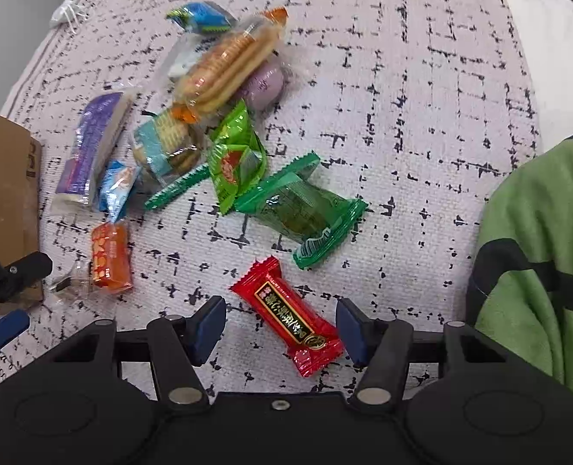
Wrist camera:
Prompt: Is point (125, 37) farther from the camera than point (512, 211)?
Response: Yes.

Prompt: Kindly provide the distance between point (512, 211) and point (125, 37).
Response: Approximately 40.4 cm.

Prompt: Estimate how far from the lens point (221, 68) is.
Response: Approximately 17.3 cm.

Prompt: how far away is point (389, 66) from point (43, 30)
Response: Approximately 157.5 cm.

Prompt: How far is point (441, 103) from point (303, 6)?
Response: Approximately 14.8 cm.

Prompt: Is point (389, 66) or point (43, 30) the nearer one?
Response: Point (389, 66).

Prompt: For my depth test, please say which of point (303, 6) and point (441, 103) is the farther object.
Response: Point (303, 6).

